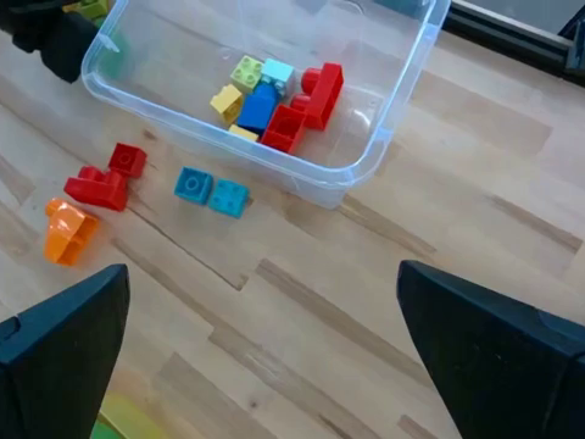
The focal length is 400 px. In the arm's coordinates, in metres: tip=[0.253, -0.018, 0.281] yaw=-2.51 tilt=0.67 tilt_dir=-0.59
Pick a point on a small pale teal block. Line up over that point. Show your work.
Small pale teal block: pixel (277, 71)
Where the gripper would land: (326, 314)
Gap right in the image ≈ -0.036 m
Gap up in the image ≈ 0.251 m
Image right, in the arm's axes = (cos(yaw), sin(yaw)) = (cos(-2.51), sin(-2.51)) = (-0.807, -0.590)
Image up, in the arm's axes = (-sin(yaw), cos(yaw)) = (0.590, -0.807)
Move = gap right * image right + gap up * image up = -0.036 * (-0.807, -0.590) + 0.251 * (0.590, -0.807) = (0.177, -0.181) m
Goal = tip + move = (0.253, -0.018) + (0.177, -0.181) = (0.430, -0.199) m
Distance to move = sqrt(0.177^2 + (-0.181)^2) = 0.253 m
Lined up before the move (within 0.02 m)? 0.253 >= 0.02, so no
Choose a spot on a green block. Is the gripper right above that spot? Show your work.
Green block: pixel (246, 73)
Where the gripper would land: (326, 314)
Gap right in the image ≈ -0.070 m
Gap up in the image ≈ 0.260 m
Image right, in the arm's axes = (cos(yaw), sin(yaw)) = (cos(-2.51), sin(-2.51)) = (-0.807, -0.590)
Image up, in the arm's axes = (-sin(yaw), cos(yaw)) = (0.590, -0.807)
Move = gap right * image right + gap up * image up = -0.070 * (-0.807, -0.590) + 0.260 * (0.590, -0.807) = (0.210, -0.169) m
Goal = tip + move = (0.253, -0.018) + (0.210, -0.169) = (0.463, -0.187) m
Distance to move = sqrt(0.210^2 + (-0.169)^2) = 0.270 m
Lined up (within 0.02 m)? 0.270 >= 0.02, so no
